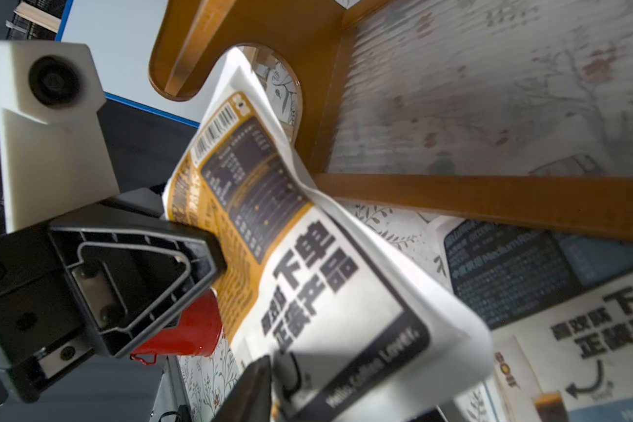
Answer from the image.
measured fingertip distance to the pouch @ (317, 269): 4 cm
